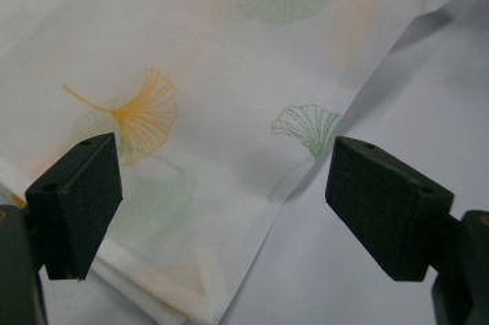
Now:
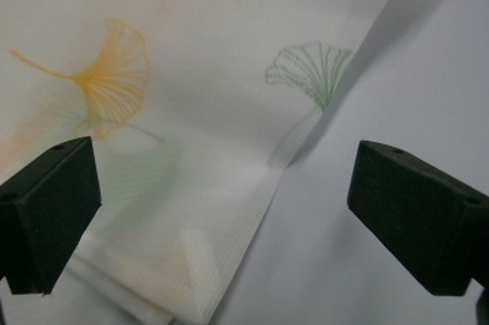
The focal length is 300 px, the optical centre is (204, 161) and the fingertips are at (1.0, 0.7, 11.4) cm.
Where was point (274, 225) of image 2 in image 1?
[272, 250]
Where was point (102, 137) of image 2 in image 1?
[131, 163]
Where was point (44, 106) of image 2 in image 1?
[84, 133]
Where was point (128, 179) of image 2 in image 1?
[151, 200]
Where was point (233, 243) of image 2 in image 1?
[238, 261]
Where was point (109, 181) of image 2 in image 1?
[135, 201]
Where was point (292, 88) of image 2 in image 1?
[292, 139]
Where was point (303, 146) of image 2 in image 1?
[298, 187]
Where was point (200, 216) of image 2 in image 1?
[211, 237]
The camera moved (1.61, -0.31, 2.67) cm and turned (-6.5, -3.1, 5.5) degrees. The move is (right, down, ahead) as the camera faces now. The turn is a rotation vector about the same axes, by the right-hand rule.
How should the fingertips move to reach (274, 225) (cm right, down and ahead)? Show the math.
Match in image 1: (272, 250)
Lens distortion: small
Without the rotation = (272, 250) rotated by (6.5, 3.1, -5.5) degrees = (294, 208)
Disparity in x = 294 - 274 = 20 px
Pixels from centre = 294 - 204 = 90 px
Depth = (focal length · move right - pixels from centre · move ahead) / disparity = (300 · 1.61 - 90 · 2.67) / 20 = (483 - 240.3) / 20 = 242.7 / 20 = 12.1 cm
Right of the camera = (x - centre x) · depth / focal length = (274 - 204) · 12.1 / 300 = 2.8 cm
Down from the camera = (y - centre y) · depth / focal length = (225 - 161) · 12.1 / 300 = 2.6 cm
From the fingertips = (right, down, depth) - fingertips = (2.8, 2.6, 12.1) - (1.0, 0.7, 11.4) = (1.8, 1.9, 0.7) cm
Between the fingers? no
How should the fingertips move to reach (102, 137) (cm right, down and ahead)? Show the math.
Match in image 1: (131, 163)
Lens distortion: small
Without the rotation = (131, 163) rotated by (6.5, 3.1, -5.5) degrees = (147, 135)
Disparity in x = 147 - 102 = 45 px
Pixels from centre = 147 - 204 = -57 px
Depth = (focal length · move right - pixels from centre · move ahead) / disparity = (300 · 1.61 - (-57) · 2.67) / 45 = (483 - (-152.19)) / 45 = 635.19 / 45 = 14.1 cm
Right of the camera = (x - centre x) · depth / focal length = (102 - 204) · 14.1 / 300 = -4.8 cm
Down from the camera = (y - centre y) · depth / focal length = (137 - 161) · 14.1 / 300 = -1.1 cm
From the fingertips = (right, down, depth) - fingertips = (-4.8, -1.1, 14.1) - (1.0, 0.7, 11.4) = (-5.8, -1.8, 2.7) cm
Between the fingers? no
